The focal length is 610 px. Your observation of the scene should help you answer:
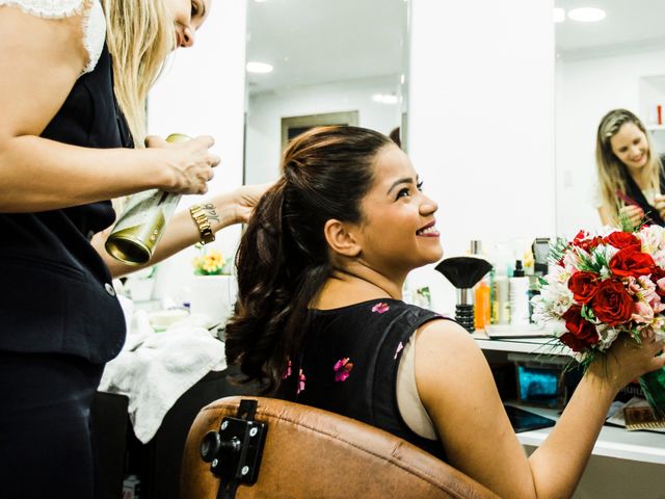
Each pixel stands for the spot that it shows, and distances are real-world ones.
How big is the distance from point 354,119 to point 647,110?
1.15m

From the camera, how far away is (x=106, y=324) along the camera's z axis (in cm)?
100

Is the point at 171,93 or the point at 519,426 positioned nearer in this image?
the point at 519,426

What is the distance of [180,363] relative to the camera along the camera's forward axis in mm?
1958

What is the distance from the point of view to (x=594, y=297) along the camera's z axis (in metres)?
1.14

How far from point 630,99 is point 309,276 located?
1662 millimetres

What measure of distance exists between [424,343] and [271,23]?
2.31 metres

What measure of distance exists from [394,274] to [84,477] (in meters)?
0.66

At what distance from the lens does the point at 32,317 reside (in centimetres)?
90

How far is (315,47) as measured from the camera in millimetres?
2752

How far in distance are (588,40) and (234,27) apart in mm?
1644

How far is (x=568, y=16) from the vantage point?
237cm

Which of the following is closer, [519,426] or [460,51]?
[519,426]

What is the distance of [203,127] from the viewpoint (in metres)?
3.10

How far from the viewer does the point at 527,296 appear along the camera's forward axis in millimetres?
2143

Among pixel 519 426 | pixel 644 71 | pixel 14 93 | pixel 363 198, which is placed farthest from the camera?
pixel 644 71

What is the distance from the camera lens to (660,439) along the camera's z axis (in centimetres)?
169

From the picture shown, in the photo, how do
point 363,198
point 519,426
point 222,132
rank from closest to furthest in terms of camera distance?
point 363,198
point 519,426
point 222,132

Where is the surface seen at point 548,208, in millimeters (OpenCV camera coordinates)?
(859, -164, 2418)

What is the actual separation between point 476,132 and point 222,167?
1251 millimetres

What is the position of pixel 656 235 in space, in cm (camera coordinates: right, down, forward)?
(62, -3, 117)

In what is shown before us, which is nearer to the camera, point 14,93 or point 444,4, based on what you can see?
point 14,93

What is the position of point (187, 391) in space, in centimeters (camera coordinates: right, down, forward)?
(-48, 47, 201)
